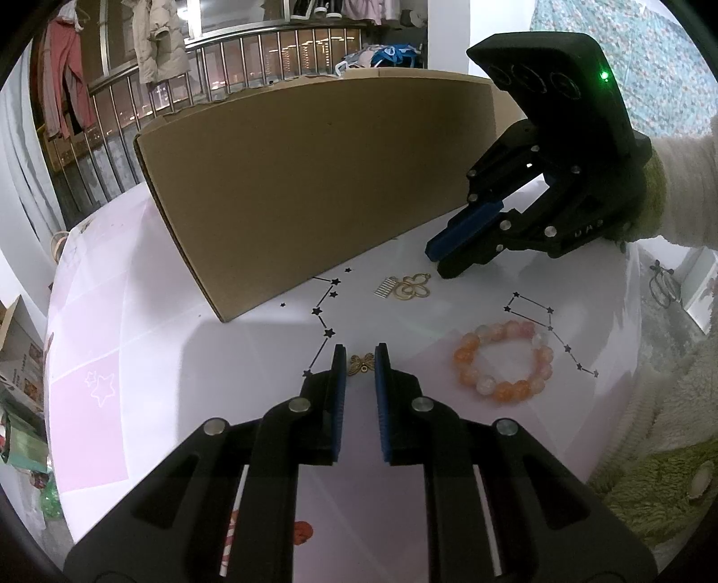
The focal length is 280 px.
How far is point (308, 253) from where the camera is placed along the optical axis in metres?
0.154

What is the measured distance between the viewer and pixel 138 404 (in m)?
0.106

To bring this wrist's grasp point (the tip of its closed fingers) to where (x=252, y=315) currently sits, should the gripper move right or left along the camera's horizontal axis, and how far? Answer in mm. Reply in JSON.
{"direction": "left", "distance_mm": 63}

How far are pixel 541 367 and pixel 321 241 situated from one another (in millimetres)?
139

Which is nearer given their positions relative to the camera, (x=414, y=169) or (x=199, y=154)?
(x=199, y=154)

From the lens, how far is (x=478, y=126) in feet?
0.555

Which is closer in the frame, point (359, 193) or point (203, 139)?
point (203, 139)

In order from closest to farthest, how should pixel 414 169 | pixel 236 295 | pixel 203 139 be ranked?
pixel 203 139, pixel 236 295, pixel 414 169

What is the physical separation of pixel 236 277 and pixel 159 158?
0.073 metres

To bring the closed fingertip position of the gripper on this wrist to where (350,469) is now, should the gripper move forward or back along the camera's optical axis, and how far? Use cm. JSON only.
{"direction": "back", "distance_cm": 3.6}

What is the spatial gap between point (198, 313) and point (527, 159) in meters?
0.237

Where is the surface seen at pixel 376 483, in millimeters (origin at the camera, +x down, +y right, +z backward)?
(79, 6, -89)

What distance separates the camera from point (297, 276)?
0.523ft

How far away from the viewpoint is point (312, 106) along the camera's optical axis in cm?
9.9

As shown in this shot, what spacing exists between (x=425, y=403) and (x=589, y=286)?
0.580ft

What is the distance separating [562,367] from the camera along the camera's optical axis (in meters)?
0.117

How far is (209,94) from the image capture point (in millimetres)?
1461

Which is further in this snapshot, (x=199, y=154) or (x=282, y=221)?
(x=282, y=221)

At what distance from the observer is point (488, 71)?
0.121 metres

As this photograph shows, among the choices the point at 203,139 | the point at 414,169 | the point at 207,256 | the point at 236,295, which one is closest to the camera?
the point at 203,139

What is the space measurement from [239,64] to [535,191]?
2.234 meters

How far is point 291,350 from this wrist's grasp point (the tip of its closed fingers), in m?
0.036

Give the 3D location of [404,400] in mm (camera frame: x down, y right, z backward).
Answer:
(37, 14, -83)

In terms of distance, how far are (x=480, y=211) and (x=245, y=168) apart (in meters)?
0.131

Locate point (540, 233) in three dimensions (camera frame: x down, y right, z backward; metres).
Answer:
(-0.028, 0.094, -0.121)

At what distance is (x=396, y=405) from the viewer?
0.081m

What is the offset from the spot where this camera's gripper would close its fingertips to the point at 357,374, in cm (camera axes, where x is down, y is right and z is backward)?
(0.6, -0.2, 0.6)
